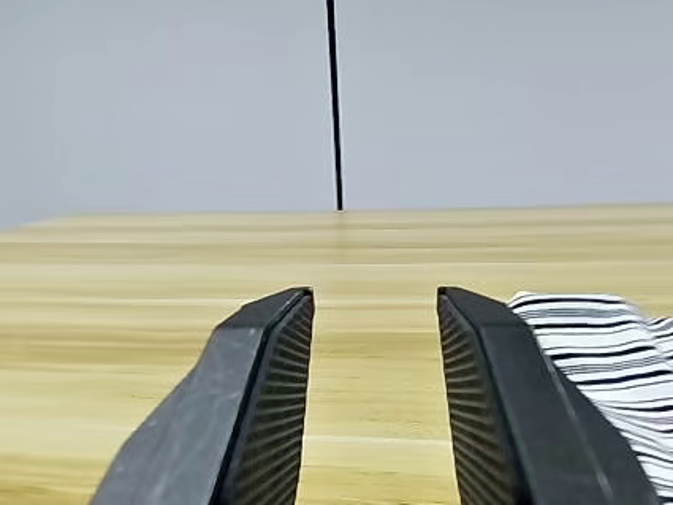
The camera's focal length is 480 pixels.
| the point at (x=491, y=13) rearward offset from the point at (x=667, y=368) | 107.6 cm |
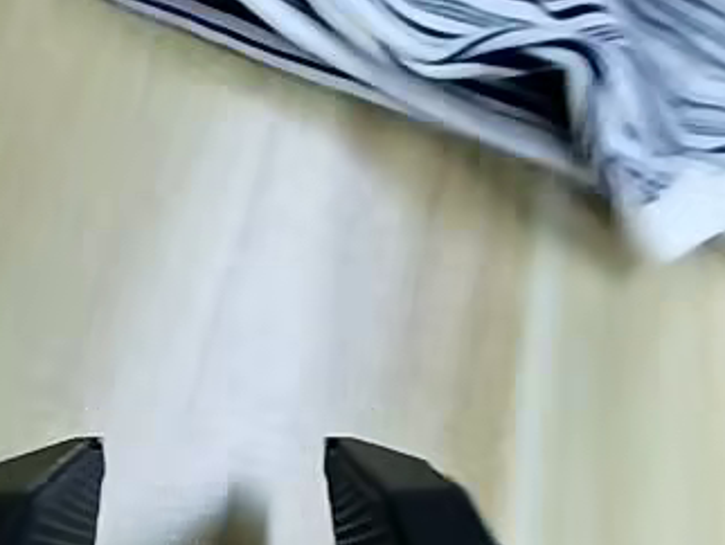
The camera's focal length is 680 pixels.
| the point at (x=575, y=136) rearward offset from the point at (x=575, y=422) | 2.9 cm |
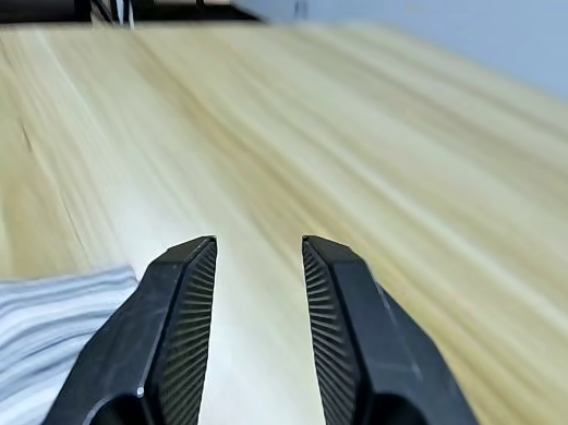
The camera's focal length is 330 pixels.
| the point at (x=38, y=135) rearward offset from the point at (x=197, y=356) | 21.8 cm |
